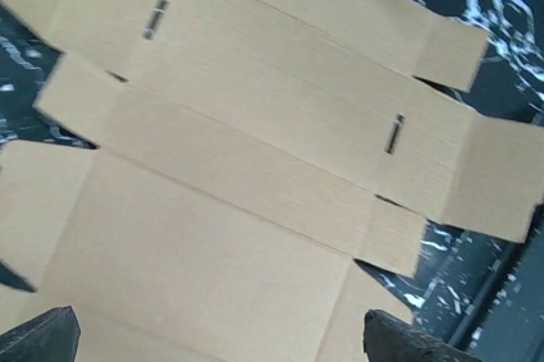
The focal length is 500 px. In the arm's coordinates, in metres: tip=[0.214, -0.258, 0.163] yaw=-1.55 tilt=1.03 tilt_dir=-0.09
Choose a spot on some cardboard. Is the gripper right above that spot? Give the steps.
Cardboard: pixel (216, 315)
Going straight down, the gripper lands at: (169, 325)
Offset right in the image: about 0.028 m
Offset up in the image: about 0.007 m
Image right, in the arm's axes = (cos(yaw), sin(yaw)) = (cos(-1.55), sin(-1.55)) = (0.021, -1.000)
Image up, in the arm's axes = (-sin(yaw), cos(yaw)) = (1.000, 0.021)
Move = offset right * image right + offset up * image up = 0.028 * (0.021, -1.000) + 0.007 * (1.000, 0.021) = (0.008, -0.028) m
Target = tip + move = (0.214, -0.258) + (0.008, -0.028) = (0.222, -0.286) m
Distance to move = sqrt(0.008^2 + (-0.028)^2) = 0.029 m
Lined up (within 0.02 m)? 0.029 >= 0.02, so no
